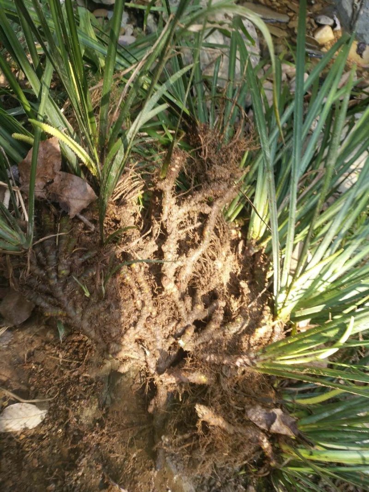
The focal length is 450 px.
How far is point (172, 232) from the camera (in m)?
0.408
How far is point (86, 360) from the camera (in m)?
0.401
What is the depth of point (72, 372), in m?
0.398
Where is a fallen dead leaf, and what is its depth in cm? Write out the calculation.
Position in the image: (43, 167)
Edges: (27, 192), (56, 137)
Apparent size = √((56 - 27)² + (192 - 137)²) = 62 px
True size ≈ 5.3 cm
Depth = focal length × true size / apparent size = 450 × 5.3 / 62 = 38.5 cm
